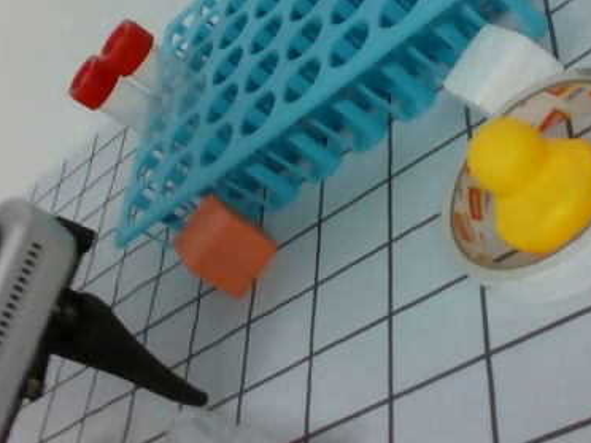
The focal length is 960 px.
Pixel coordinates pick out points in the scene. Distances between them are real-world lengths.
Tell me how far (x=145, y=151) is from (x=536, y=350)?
0.950ft

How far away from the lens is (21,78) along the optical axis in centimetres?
78.6

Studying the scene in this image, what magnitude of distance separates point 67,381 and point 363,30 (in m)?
0.296

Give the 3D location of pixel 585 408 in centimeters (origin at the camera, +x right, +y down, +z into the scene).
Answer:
(9.3, 6.0, 31.0)

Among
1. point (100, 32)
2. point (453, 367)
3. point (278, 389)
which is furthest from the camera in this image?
point (100, 32)

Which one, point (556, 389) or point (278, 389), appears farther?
point (278, 389)

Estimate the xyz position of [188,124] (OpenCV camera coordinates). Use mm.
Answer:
(-59, -54, 531)

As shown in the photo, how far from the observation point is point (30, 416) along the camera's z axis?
61.3 cm

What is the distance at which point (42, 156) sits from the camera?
2.814ft

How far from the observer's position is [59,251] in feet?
1.016

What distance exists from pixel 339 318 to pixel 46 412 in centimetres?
25.5

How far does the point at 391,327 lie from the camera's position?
1.305 ft

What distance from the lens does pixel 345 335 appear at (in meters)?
0.417

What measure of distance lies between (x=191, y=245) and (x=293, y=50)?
112 mm

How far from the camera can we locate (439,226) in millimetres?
406

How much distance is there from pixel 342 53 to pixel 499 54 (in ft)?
0.294

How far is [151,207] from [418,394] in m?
0.206

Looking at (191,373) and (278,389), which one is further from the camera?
(191,373)

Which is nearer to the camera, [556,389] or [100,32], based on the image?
[556,389]

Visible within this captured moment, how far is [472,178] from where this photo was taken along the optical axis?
37.5 cm

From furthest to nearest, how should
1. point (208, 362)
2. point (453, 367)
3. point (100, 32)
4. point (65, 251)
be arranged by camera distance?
point (100, 32), point (208, 362), point (453, 367), point (65, 251)

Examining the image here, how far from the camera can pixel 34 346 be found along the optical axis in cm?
30.4

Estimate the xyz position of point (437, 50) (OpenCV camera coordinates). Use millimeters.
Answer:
(65, -78, 433)
